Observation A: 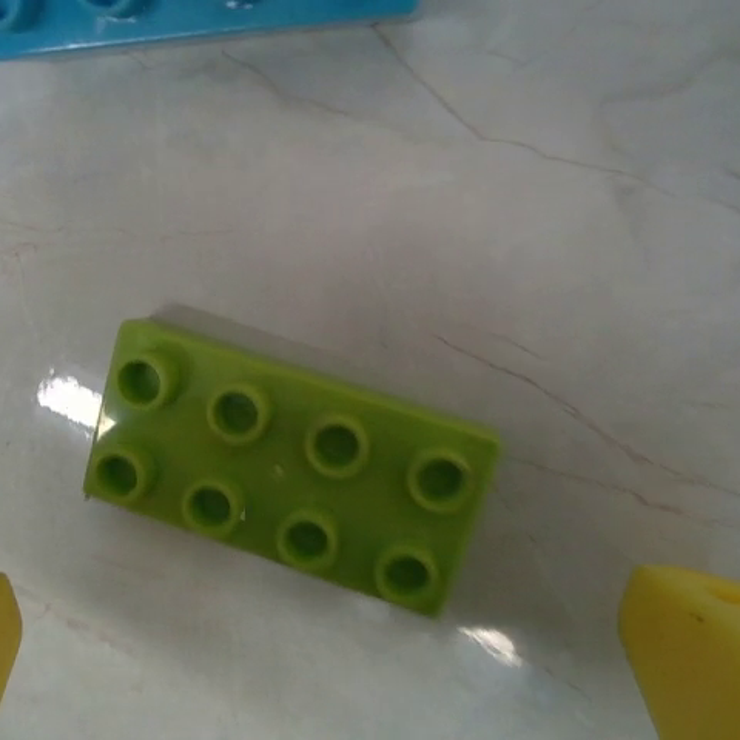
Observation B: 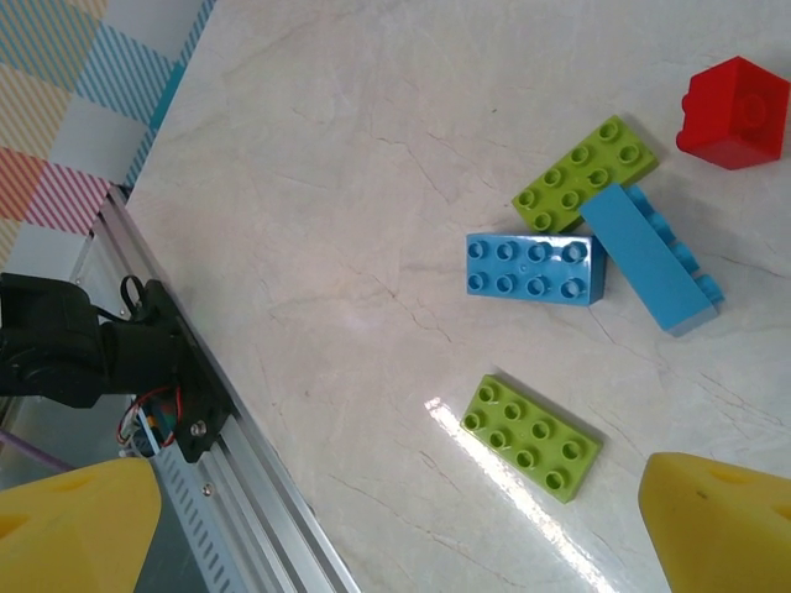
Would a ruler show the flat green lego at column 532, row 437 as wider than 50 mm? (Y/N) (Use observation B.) N
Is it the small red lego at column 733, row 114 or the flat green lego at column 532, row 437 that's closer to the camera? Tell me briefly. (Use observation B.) The small red lego, by the look of it.
